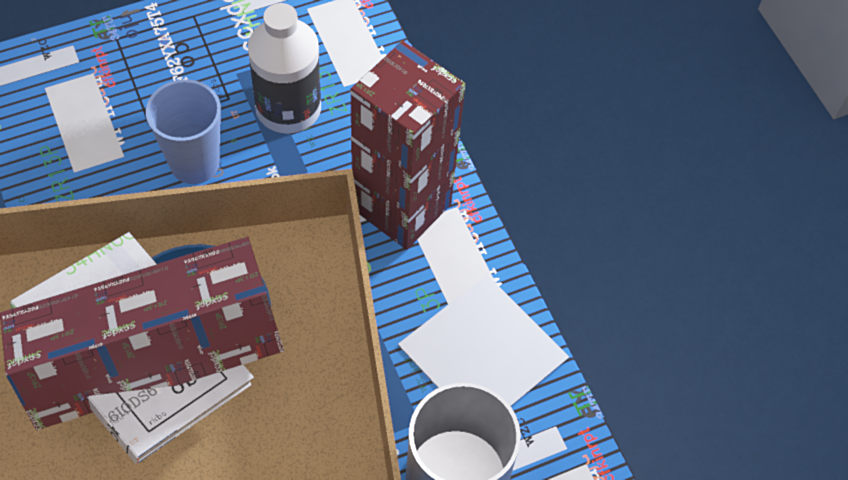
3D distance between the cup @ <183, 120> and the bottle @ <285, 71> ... 0.12 metres
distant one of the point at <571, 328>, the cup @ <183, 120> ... the point at <571, 328>
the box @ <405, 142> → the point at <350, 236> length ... 0.18 metres
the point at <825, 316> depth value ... 2.24 metres
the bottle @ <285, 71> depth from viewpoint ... 1.18 metres
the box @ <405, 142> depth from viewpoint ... 1.06 metres
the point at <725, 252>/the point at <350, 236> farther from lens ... the point at <725, 252>
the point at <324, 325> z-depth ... 1.17 metres
